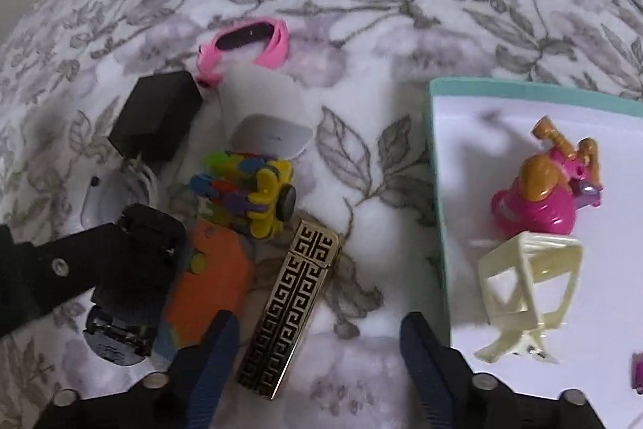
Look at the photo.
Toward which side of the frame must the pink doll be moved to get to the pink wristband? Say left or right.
left

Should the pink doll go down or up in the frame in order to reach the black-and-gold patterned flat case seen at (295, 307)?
down

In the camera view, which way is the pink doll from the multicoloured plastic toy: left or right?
right

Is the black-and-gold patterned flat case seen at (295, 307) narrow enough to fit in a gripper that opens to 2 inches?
yes

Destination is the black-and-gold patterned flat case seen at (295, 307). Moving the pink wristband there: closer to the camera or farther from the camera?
closer

